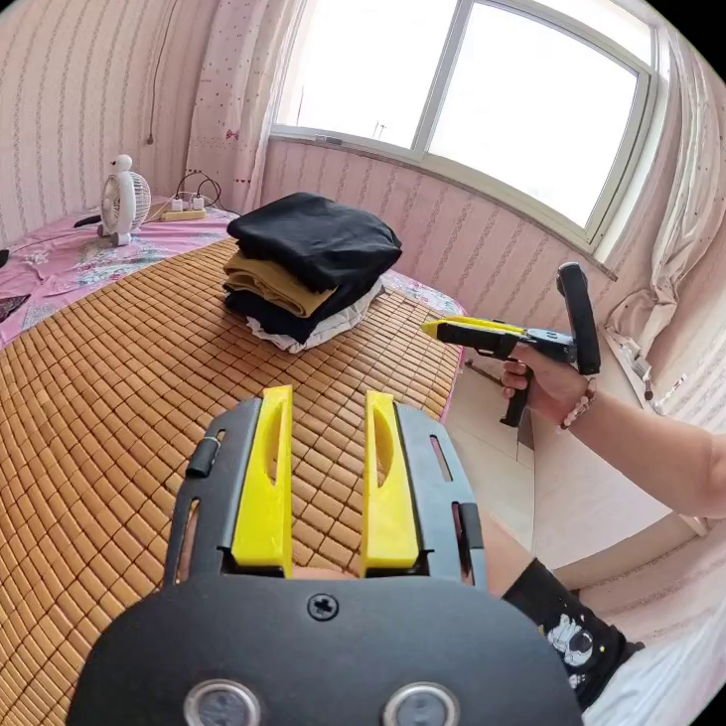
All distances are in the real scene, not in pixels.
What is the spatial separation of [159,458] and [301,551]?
0.222 metres

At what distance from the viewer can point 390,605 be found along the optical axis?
0.043 metres

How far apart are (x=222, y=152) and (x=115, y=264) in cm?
127.4

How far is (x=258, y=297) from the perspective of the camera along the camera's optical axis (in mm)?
505

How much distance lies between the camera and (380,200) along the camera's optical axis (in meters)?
1.386

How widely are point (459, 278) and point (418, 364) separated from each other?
3.342 feet

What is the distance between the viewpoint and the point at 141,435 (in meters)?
0.301

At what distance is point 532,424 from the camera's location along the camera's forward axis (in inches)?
62.53

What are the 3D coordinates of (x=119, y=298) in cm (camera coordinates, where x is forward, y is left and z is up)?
(50.5, 58.3, 17.3)

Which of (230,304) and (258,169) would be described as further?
(258,169)

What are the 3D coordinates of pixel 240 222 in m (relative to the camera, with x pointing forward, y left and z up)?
(0.448, 0.217, 0.263)

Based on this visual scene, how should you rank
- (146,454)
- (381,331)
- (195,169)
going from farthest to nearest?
(195,169)
(381,331)
(146,454)

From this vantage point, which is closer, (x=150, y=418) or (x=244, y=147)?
(x=150, y=418)

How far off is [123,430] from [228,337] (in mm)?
266

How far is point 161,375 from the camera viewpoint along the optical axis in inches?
15.43

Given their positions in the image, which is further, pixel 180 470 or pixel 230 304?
pixel 230 304

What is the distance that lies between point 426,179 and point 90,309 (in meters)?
1.491

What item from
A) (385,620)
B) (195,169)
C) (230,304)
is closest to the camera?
(385,620)

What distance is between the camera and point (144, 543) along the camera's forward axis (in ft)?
0.672

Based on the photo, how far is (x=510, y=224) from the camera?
120.8 centimetres

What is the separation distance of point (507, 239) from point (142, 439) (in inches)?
62.12

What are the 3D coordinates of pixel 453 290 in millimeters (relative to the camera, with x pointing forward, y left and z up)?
(1473, -497, 399)

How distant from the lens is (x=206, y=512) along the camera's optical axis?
0.061 meters
